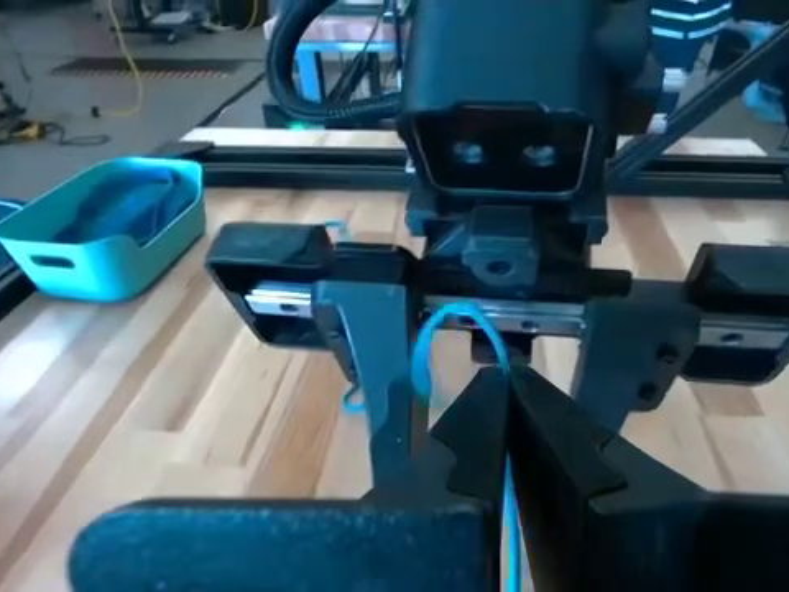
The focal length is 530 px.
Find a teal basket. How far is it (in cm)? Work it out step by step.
Position in the image: (104, 270)
Opposite edges: (32, 280), (201, 178)
Span in pixels = sqrt((201 - 32)^2 + (280 - 178)^2) = 197 px
True span: about 15.7 cm
Depth = focal length * true span / span in pixels = 530 * 15.7 / 197 = 42.2 cm
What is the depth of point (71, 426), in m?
0.317
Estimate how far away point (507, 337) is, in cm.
17.3
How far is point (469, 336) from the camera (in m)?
0.386
